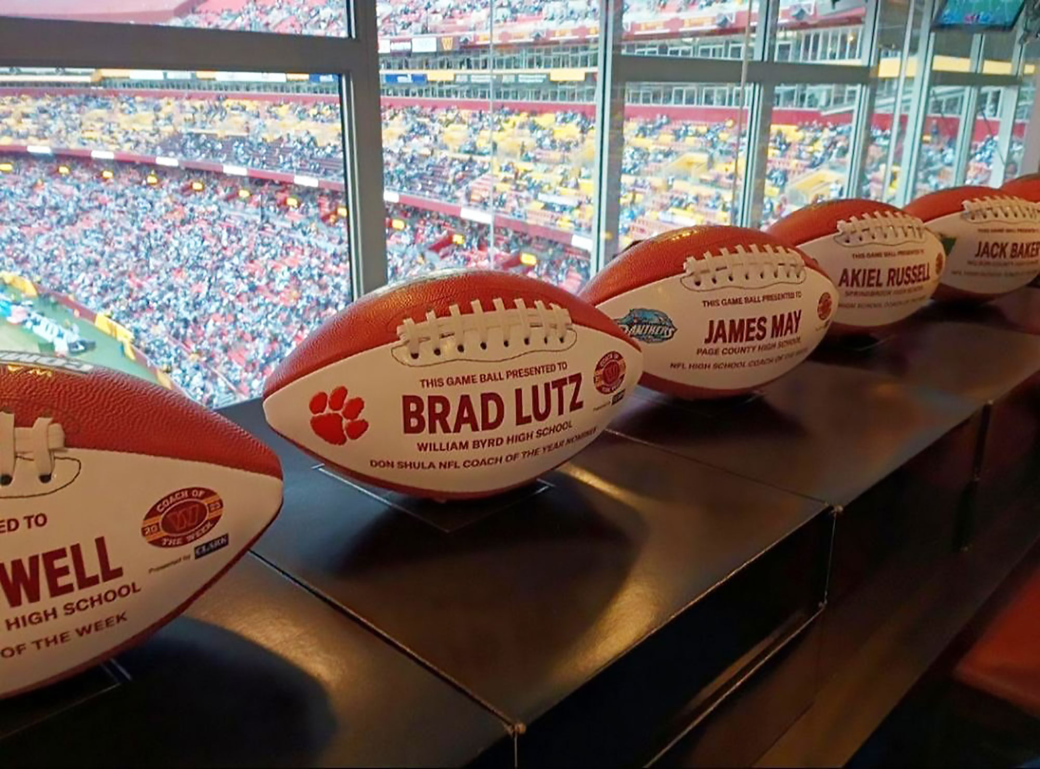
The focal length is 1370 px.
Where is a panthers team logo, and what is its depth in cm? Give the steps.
Position in the image: (647, 325)
Opposite edges: (613, 320), (674, 330)
Size in pixels = sqrt((674 - 613)^2 + (330 - 320)^2) = 62 px
True size ≈ 5.1 cm
Distance from the camera = focal length * true size / size in pixels = 1370 * 5.1 / 62 = 112.7 cm
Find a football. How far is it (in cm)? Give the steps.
Position in the image: (453, 382)
Opposite edges: (263, 404), (640, 361)
Size in pixels = sqrt((640 - 263)^2 + (404 - 361)^2) = 379 px
True size ≈ 26.6 cm
Distance from the camera = focal length * true size / size in pixels = 1370 * 26.6 / 379 = 96.2 cm
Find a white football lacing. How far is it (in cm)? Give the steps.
Position in the image: (482, 328)
Opposite edges: (397, 335), (570, 320)
Size in pixels = sqrt((570 - 397)^2 + (335 - 320)^2) = 174 px
True size ≈ 12.1 cm
Distance from the camera = focal length * true size / size in pixels = 1370 * 12.1 / 174 = 95.3 cm
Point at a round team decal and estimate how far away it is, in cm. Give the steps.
Position in the image: (182, 518)
Opposite edges: (141, 535), (221, 499)
Size in pixels = sqrt((221 - 141)^2 + (535 - 499)^2) = 88 px
True size ≈ 5.2 cm
Distance from the camera = focal length * true size / size in pixels = 1370 * 5.2 / 88 = 81.0 cm
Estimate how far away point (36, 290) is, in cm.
135.3
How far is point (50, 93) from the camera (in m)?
1.27
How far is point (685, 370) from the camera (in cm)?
116.0
